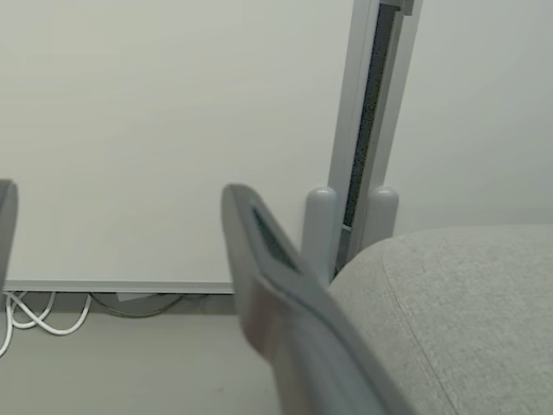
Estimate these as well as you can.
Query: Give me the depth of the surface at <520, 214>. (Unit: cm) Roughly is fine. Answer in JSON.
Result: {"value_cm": 83}
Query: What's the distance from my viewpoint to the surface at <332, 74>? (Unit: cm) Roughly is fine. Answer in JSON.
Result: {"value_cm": 67}
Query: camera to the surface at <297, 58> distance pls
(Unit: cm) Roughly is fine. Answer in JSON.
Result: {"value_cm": 65}
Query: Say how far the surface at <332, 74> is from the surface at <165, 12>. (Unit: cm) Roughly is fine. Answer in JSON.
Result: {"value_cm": 22}
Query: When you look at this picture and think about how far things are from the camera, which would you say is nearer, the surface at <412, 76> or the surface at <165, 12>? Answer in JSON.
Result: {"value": "surface at <165, 12>"}
